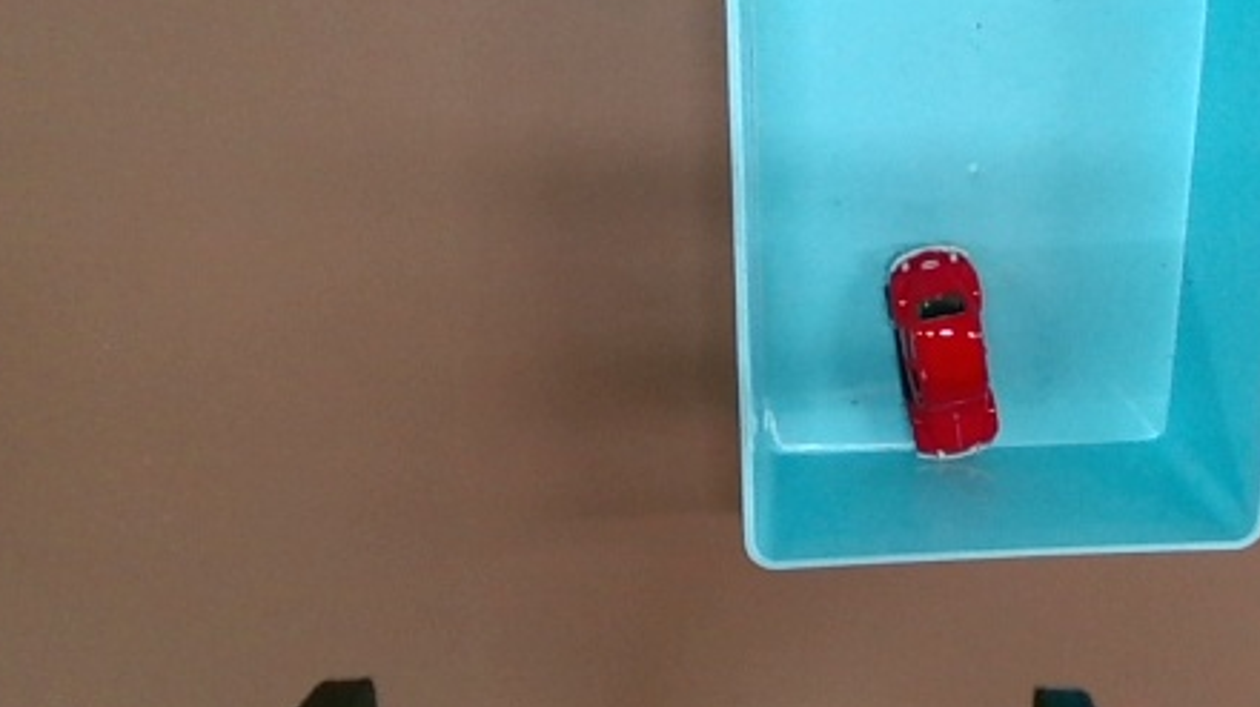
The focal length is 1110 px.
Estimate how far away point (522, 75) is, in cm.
53.3
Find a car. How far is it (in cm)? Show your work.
Pixel: (937, 301)
Opposite edges: (928, 246), (955, 454)
Size in the image = sqrt((955 - 928)^2 + (454 - 246)^2) = 210 px
True size: about 10.7 cm
Distance = focal length * true size / size in the image = 1110 * 10.7 / 210 = 56.6 cm
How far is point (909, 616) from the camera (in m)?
0.635
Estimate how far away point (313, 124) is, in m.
0.535
